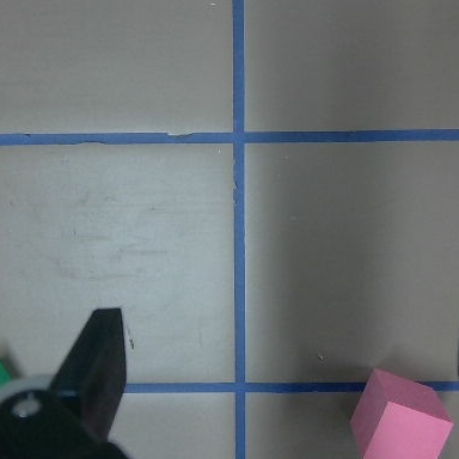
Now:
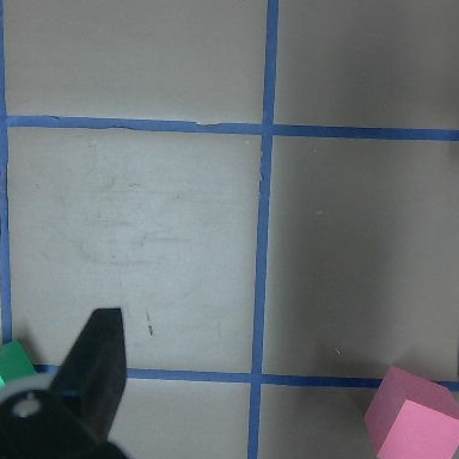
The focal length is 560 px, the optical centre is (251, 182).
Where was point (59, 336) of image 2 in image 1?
[40, 354]
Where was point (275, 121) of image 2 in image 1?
[246, 129]
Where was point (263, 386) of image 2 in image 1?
[248, 395]
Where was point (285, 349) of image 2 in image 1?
[267, 357]
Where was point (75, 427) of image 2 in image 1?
on the gripper
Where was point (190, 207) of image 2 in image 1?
[166, 218]
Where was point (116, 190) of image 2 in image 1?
[91, 205]
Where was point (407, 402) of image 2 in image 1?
[390, 404]
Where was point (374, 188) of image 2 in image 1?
[348, 191]
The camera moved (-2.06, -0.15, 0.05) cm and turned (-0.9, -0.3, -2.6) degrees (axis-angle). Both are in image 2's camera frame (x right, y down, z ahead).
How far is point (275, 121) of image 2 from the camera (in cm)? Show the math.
Match in image 1: (246, 129)
Lens distortion: small
Without the rotation = (246, 129) rotated by (0.9, 0.3, 2.6) degrees = (252, 120)
Parallax in x = 252 - 275 = -23 px
Pixels from centre = 252 - 251 = 1 px
Depth = (focal length * move right - pixels from centre * move ahead) / parallax = (560 * (-2.06) - 1 * 0.05) / (-23) = (-1153.6 - 0.05) / (-23) = -1153.65 / (-23) = 50.2 cm
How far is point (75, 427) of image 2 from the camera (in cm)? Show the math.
Match in image 1: it moves with the camera, so can't triangulate
Estimated depth ≈ 9.6 cm
